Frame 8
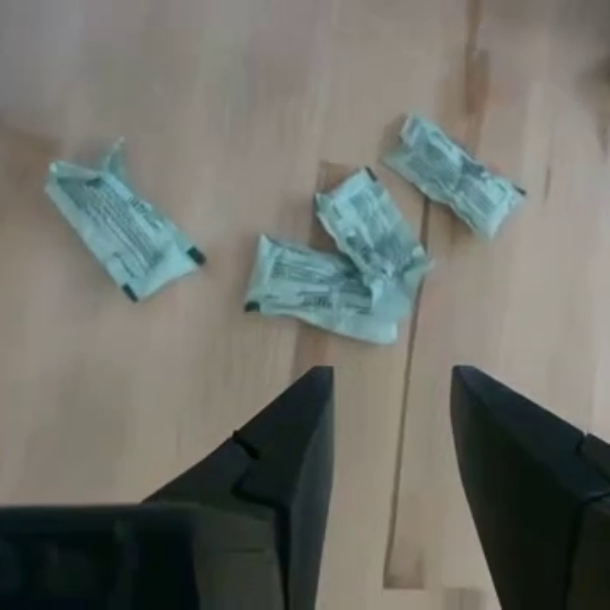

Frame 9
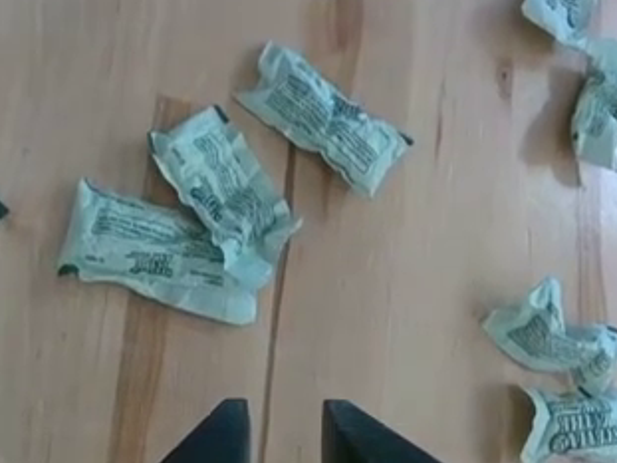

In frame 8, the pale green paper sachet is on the right.
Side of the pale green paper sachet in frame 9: left.
